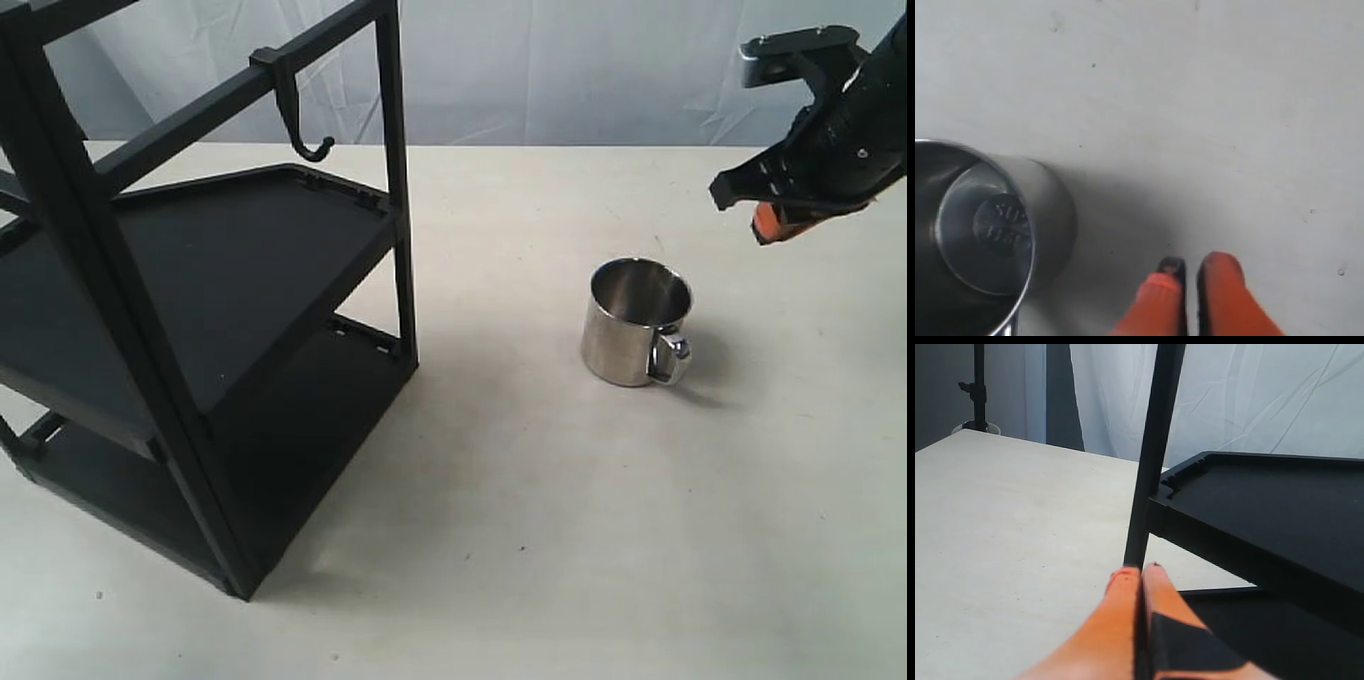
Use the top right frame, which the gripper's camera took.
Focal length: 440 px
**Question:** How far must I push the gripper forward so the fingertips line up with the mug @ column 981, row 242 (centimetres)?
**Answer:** 11.1 cm ahead.

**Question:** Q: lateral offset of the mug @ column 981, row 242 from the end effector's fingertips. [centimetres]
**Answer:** About 11.6 cm to the left, I think.

